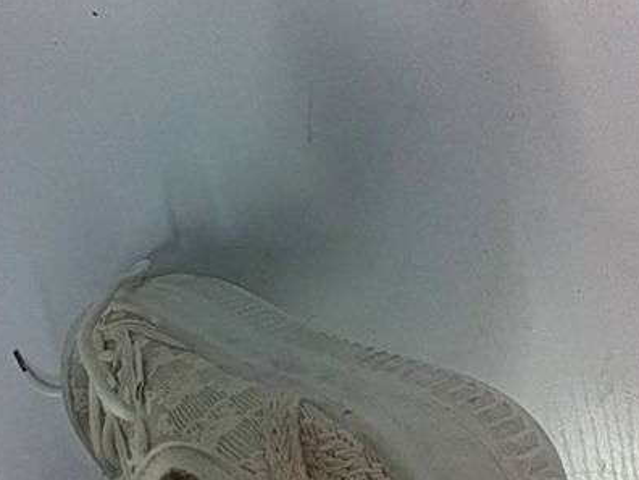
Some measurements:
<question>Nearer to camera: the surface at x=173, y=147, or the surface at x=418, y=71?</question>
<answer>surface at x=418, y=71</answer>
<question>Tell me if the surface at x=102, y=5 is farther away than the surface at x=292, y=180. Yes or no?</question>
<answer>yes</answer>
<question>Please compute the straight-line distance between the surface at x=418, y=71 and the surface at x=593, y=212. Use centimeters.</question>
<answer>8.9</answer>
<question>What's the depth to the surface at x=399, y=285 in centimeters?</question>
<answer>22.6</answer>
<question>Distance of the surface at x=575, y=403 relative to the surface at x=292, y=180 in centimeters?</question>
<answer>15.2</answer>
